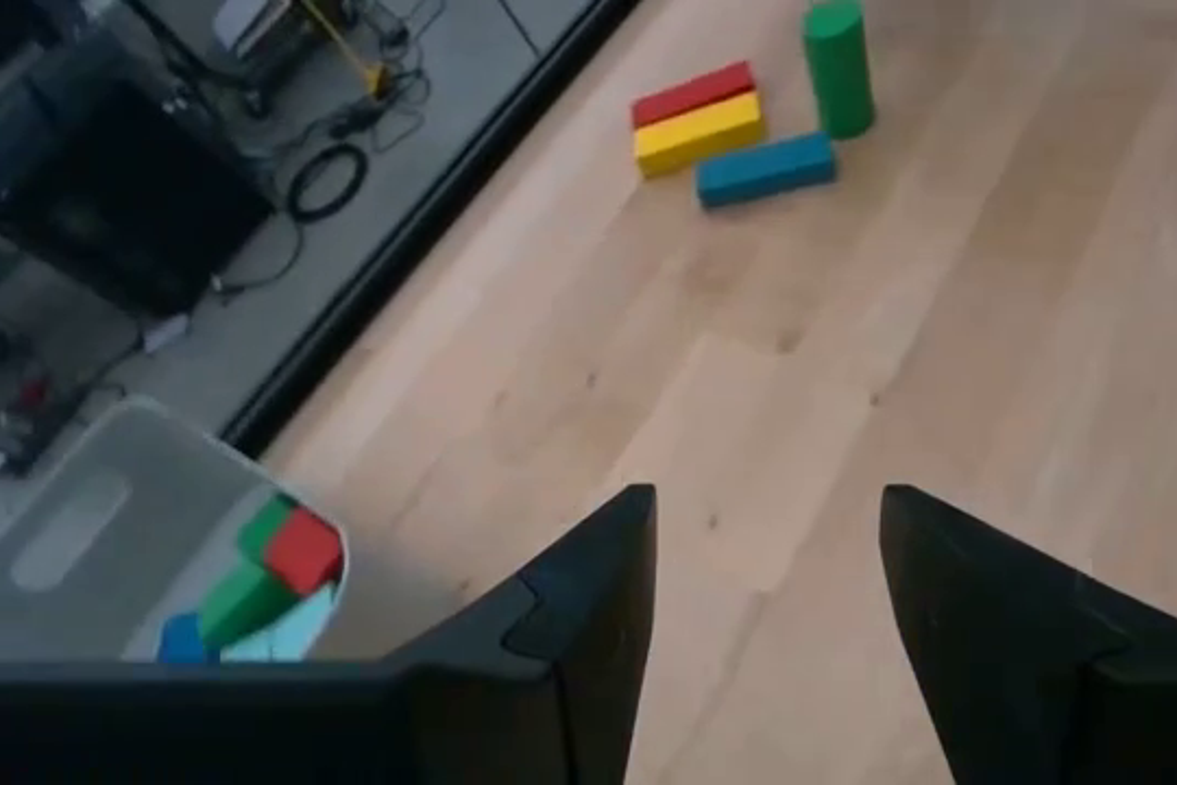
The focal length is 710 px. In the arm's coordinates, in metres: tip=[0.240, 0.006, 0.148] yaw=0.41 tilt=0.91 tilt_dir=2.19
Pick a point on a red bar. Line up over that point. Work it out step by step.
Red bar: pixel (726, 83)
Spot straight below the gripper: (847, 687)
Gap right in the picture ≈ -0.033 m
Gap up in the picture ≈ 0.326 m
Picture right, in the arm's axes = (cos(yaw), sin(yaw)) = (cos(0.41), sin(0.41)) = (0.917, 0.399)
Picture up, in the arm's axes = (-sin(yaw), cos(yaw)) = (-0.399, 0.917)
Move = gap right × picture right + gap up × picture up = -0.033 × (0.917, 0.399) + 0.326 × (-0.399, 0.917) = (-0.160, 0.286) m
New position = tip + move = (0.240, 0.006) + (-0.160, 0.286) = (0.080, 0.292) m
Length of the move = √((-0.160)² + 0.286²) = 0.328 m
Lined up before moving (within 0.02 m)? 0.328 ≥ 0.02, so no
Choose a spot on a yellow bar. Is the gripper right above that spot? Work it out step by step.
Yellow bar: pixel (718, 129)
Spot straight below the gripper: (847, 687)
Gap right in the picture ≈ -0.039 m
Gap up in the picture ≈ 0.289 m
Picture right, in the arm's axes = (cos(yaw), sin(yaw)) = (cos(0.41), sin(0.41)) = (0.917, 0.399)
Picture up, in the arm's axes = (-sin(yaw), cos(yaw)) = (-0.399, 0.917)
Move = gap right × picture right + gap up × picture up = -0.039 × (0.917, 0.399) + 0.289 × (-0.399, 0.917) = (-0.151, 0.249) m
New position = tip + move = (0.240, 0.006) + (-0.151, 0.249) = (0.089, 0.255) m
Length of the move = √((-0.151)² + 0.249²) = 0.291 m
Lined up (within 0.02 m)? 0.291 ≥ 0.02, so no
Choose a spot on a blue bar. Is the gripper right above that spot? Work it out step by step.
Blue bar: pixel (774, 166)
Spot straight below the gripper: (847, 687)
Gap right in the picture ≈ -0.010 m
Gap up in the picture ≈ 0.251 m
Picture right, in the arm's axes = (cos(yaw), sin(yaw)) = (cos(0.41), sin(0.41)) = (0.917, 0.399)
Picture up, in the arm's axes = (-sin(yaw), cos(yaw)) = (-0.399, 0.917)
Move = gap right × picture right + gap up × picture up = -0.010 × (0.917, 0.399) + 0.251 × (-0.399, 0.917) = (-0.109, 0.226) m
New position = tip + move = (0.240, 0.006) + (-0.109, 0.226) = (0.131, 0.232) m
Length of the move = √((-0.109)² + 0.226²) = 0.251 m
Lined up (within 0.02 m)? 0.251 ≥ 0.02, so no
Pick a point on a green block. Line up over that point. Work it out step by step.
Green block: pixel (247, 600)
Spot straight below the gripper: (847, 687)
Gap right in the picture ≈ -0.259 m
Gap up in the picture ≈ 0.043 m
Picture right, in the arm's axes = (cos(yaw), sin(yaw)) = (cos(0.41), sin(0.41)) = (0.917, 0.399)
Picture up, in the arm's axes = (-sin(yaw), cos(yaw)) = (-0.399, 0.917)
Move = gap right × picture right + gap up × picture up = -0.259 × (0.917, 0.399) + 0.043 × (-0.399, 0.917) = (-0.255, -0.064) m
New position = tip + move = (0.240, 0.006) + (-0.255, -0.064) = (-0.015, -0.058) m
Length of the move = √((-0.255)² + (-0.064)²) = 0.263 m
Lined up before moving (within 0.02 m)? 0.263 ≥ 0.02, so no
